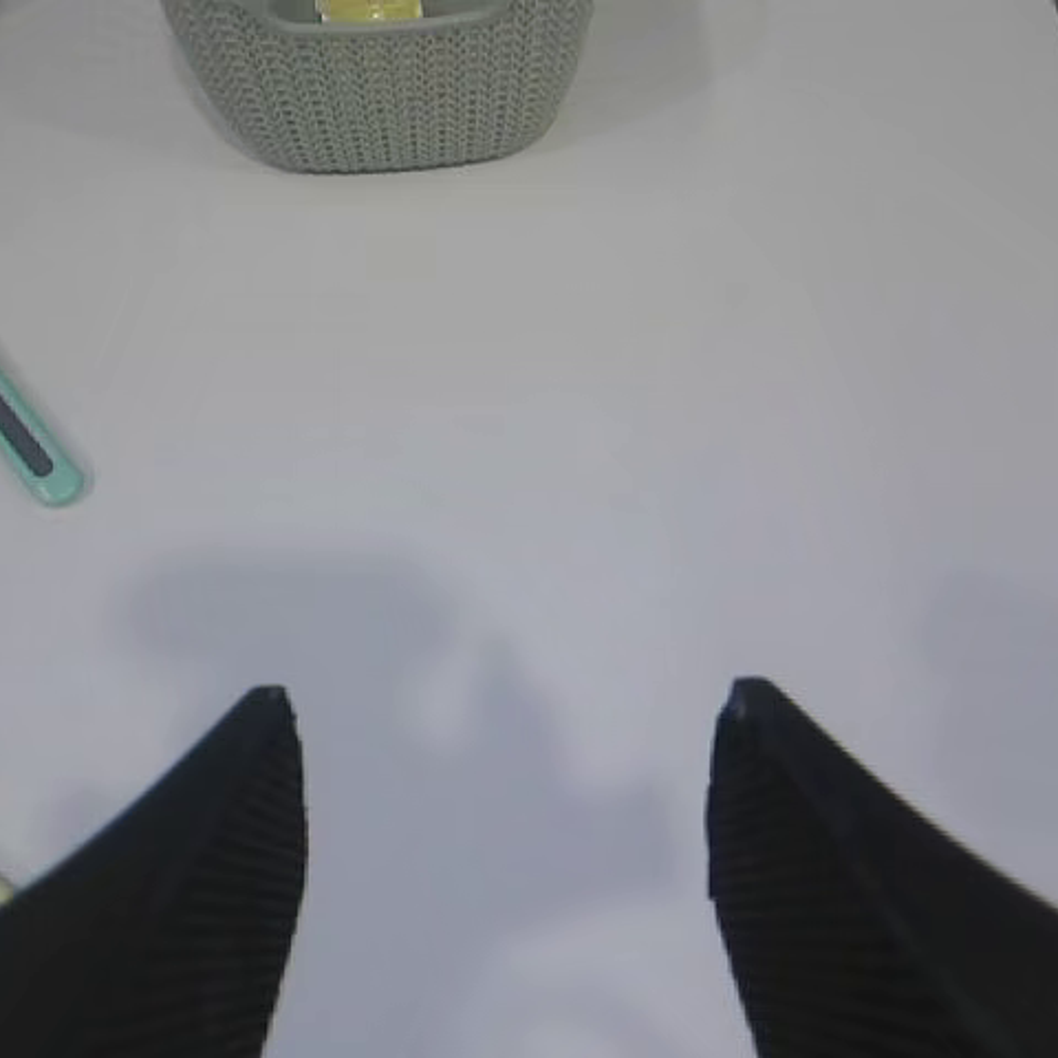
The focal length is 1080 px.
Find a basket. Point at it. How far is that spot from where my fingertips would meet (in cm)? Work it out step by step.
Where the fingertips would meet: at (500, 714), depth ≈ 12.1 cm
Basket: at (455, 87), depth ≈ 36.0 cm
Forward = object depth - fingertip depth = 36.0 - 12.1 = 23.9 cm
Right of the fingertips ≈ -1.7 cm
Down from the fingertips ≈ -15.8 cm
Total distance = √(forward² + right² + down²) = √(23.9² + (-1.7)² + (-15.8)²) = 28.7 cm
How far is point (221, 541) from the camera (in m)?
0.338
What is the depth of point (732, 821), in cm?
10.9
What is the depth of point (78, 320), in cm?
37.6
